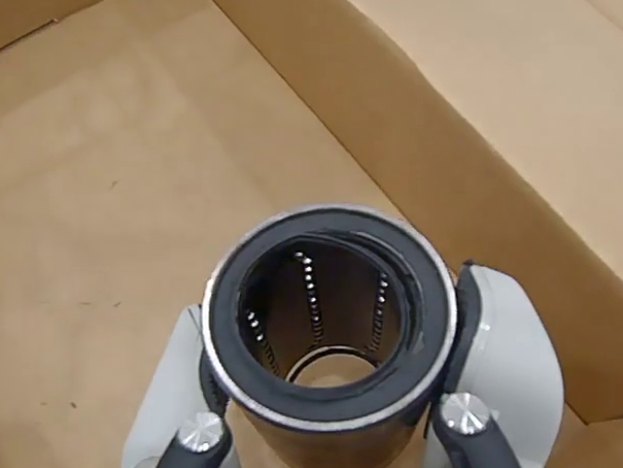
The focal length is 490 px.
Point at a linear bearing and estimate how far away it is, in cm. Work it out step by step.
Pixel: (337, 427)
Edges: (250, 417), (426, 241)
Apparent size = √((426 - 250)² + (417 - 241)²) = 249 px
Physical size ≈ 5.2 cm
Depth = focal length × physical size / apparent size = 490 × 5.2 / 249 = 10.2 cm
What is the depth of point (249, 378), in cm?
9.8
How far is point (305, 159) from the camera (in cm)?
22.0
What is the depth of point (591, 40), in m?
0.235
